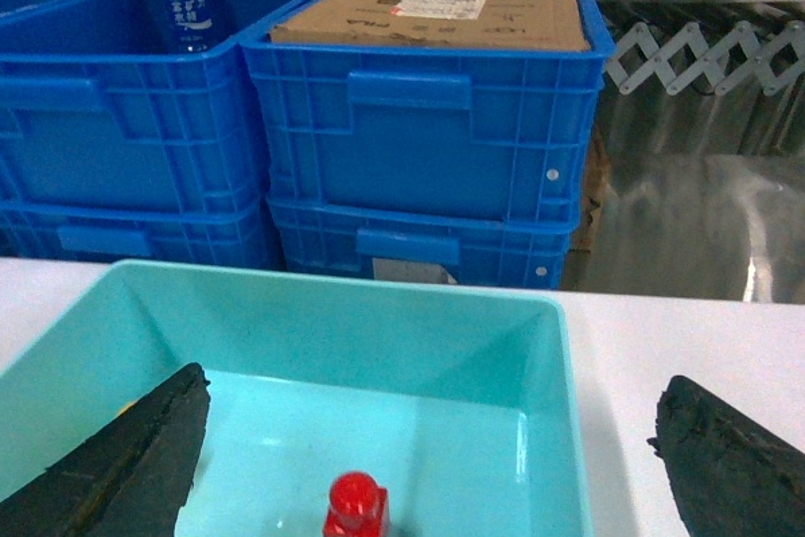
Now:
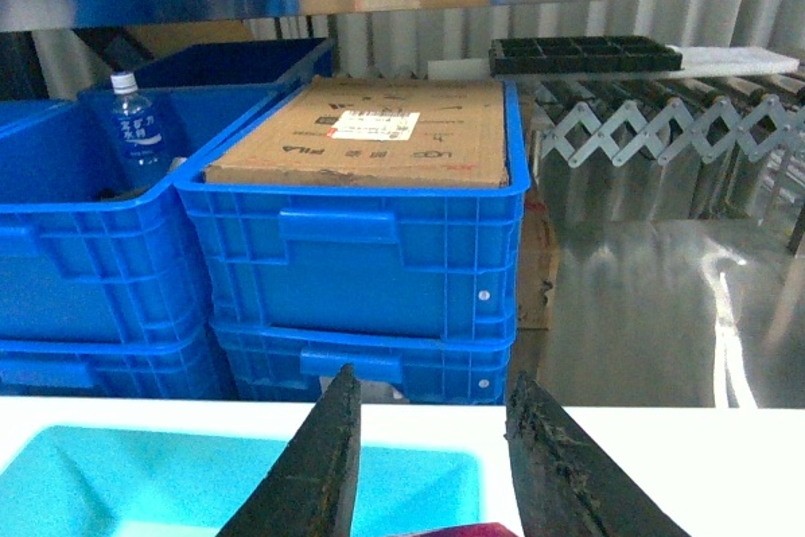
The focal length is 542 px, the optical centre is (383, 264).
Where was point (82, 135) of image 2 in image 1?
[130, 19]
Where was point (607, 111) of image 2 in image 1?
[665, 35]
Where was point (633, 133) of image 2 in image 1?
[692, 60]
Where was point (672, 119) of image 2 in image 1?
[736, 45]
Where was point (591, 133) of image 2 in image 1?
[647, 58]
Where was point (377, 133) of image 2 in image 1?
[443, 13]
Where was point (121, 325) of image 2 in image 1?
[180, 191]
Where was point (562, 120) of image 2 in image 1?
[618, 40]
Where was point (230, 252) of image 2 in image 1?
[293, 120]
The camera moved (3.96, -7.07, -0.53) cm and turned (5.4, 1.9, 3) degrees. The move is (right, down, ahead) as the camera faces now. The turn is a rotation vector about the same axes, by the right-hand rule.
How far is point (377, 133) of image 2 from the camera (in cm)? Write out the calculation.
Same point in image 1: (443, 13)
Lens distortion: small
Without the rotation = (443, 13) rotated by (-5.4, -1.9, -3) degrees = (412, 71)
Shift in y = 71 − 133 = -62 px
Pixels from centre = 71 − 264 = -193 px
Depth = (focal length × move down − pixels from centre × move ahead) / shift = (542 × (-7.07) − (-193) × (-0.53)) / (-62) = (-3831.94 − 102.29) / (-62) = -3934.23 / (-62) = 63.5 cm
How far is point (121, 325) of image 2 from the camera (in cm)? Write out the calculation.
Same point in image 1: (180, 191)
Lens distortion: small
Without the rotation = (180, 191) rotated by (-5.4, -1.9, -3) degrees = (159, 253)
Shift in y = 253 − 325 = -72 px
Pixels from centre = 253 − 264 = -11 px
Depth = (focal length × move down − pixels from centre × move ahead) / shift = (542 × (-7.07) − (-11) × (-0.53)) / (-72) = (-3831.94 − 5.83) / (-72) = -3837.77 / (-72) = 53.3 cm
